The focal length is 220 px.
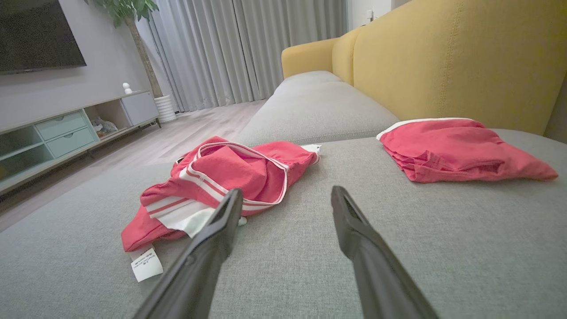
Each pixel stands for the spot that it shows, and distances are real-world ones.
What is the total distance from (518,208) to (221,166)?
0.324 metres

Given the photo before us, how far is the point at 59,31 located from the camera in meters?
1.907

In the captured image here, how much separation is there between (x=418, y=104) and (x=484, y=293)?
0.580 m

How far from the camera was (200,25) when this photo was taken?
10.450ft

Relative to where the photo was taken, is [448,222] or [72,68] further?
[72,68]

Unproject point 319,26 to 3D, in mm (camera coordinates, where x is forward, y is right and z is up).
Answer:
(3074, 500, 2142)

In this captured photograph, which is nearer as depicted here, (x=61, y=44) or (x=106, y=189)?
(x=106, y=189)

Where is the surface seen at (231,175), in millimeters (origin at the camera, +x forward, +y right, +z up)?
(259, -62, 2)

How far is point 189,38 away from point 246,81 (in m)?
1.047

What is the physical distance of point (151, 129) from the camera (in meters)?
2.864

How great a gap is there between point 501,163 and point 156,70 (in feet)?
13.112

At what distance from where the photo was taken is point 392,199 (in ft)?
0.852

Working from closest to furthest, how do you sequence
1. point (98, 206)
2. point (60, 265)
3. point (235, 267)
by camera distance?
point (235, 267)
point (60, 265)
point (98, 206)

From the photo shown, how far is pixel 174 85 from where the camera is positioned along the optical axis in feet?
11.893

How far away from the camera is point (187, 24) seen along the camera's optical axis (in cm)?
319.9

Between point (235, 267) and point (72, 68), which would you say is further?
point (72, 68)

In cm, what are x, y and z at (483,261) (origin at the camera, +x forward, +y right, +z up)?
(17.9, 16.8, -7.1)

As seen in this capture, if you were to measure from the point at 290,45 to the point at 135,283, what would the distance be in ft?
11.943

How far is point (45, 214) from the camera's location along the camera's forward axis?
1.287ft

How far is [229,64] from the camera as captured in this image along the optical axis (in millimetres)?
3410

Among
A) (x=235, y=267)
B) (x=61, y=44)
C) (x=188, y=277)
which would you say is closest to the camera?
(x=188, y=277)

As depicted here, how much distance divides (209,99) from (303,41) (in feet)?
5.800

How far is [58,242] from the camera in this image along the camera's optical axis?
0.990 feet
